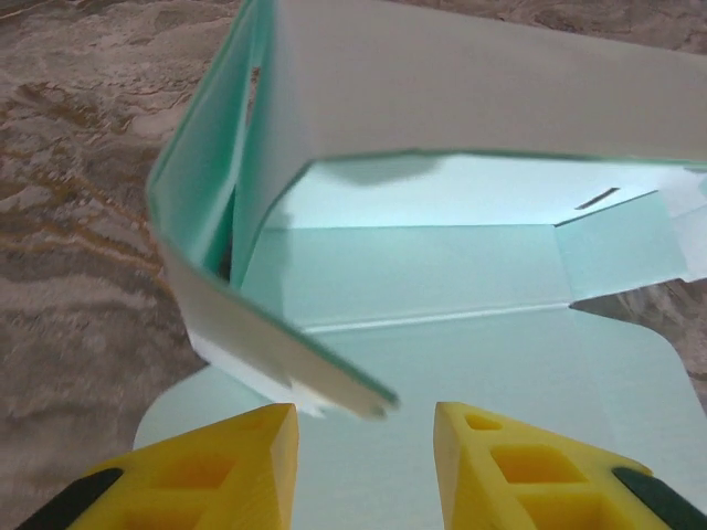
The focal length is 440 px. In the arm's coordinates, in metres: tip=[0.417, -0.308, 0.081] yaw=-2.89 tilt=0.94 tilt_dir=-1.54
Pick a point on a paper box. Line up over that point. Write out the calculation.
Paper box: pixel (464, 276)
Going straight down, the gripper lands at: (314, 447)
Error right in the image: about 0.061 m
Error up in the image: about 0.070 m
Image right, in the arm's axes = (cos(yaw), sin(yaw)) = (cos(-2.89), sin(-2.89)) = (-0.969, -0.249)
Image up, in the arm's axes = (-sin(yaw), cos(yaw)) = (0.249, -0.969)
Move = error right * image right + error up * image up = 0.061 * (-0.969, -0.249) + 0.070 * (0.249, -0.969) = (-0.042, -0.083) m
Target = tip + move = (0.417, -0.308) + (-0.042, -0.083) = (0.375, -0.391) m
Distance to move = sqrt((-0.042)^2 + (-0.083)^2) = 0.093 m
Lined up before the move (within 0.02 m)? 0.093 >= 0.02, so no
